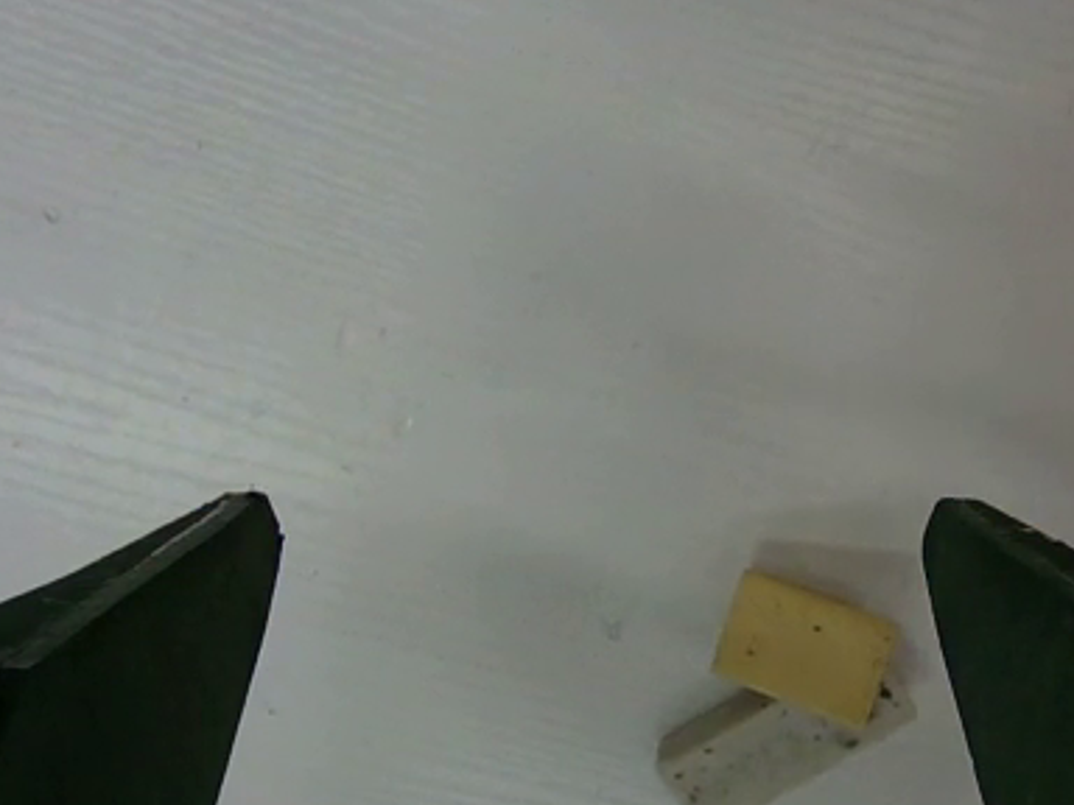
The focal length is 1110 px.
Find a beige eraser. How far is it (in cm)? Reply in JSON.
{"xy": [806, 649], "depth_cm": 21.7}
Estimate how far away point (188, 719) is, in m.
0.121
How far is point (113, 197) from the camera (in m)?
0.212
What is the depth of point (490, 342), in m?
0.220
